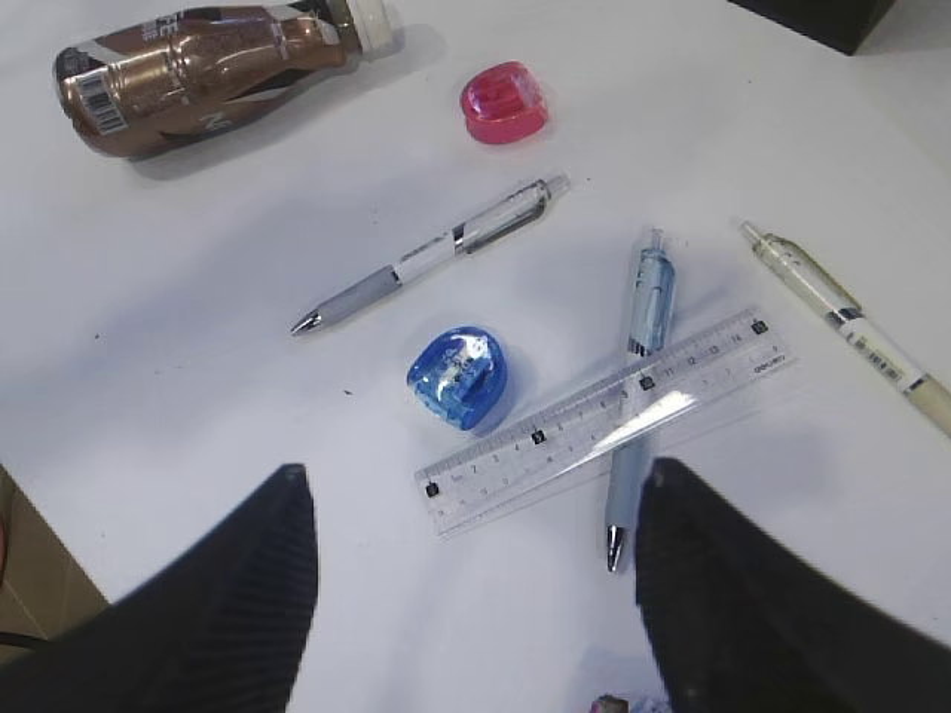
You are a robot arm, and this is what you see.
To guide a person at the camera from the pink sharpener to the blue pen at x=656, y=271, do I say go left or right?
1: left
2: right
=> 2
If one person said the pink sharpener is left of the blue pen at x=656, y=271 and another said the blue pen at x=656, y=271 is left of the pink sharpener, which claim would be wrong, the second claim or the first claim?
1: the second claim
2: the first claim
=> 1
